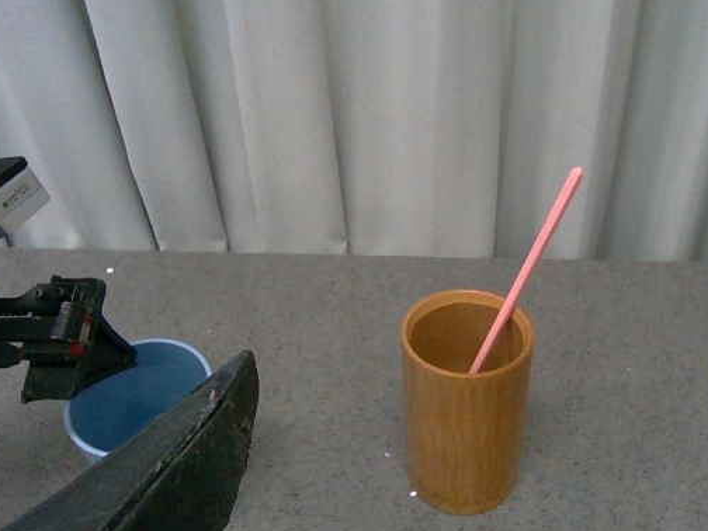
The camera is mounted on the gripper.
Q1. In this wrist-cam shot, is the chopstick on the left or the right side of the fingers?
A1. right

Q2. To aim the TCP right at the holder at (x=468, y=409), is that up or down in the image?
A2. down

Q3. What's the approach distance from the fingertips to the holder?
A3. approx. 15.2 centimetres

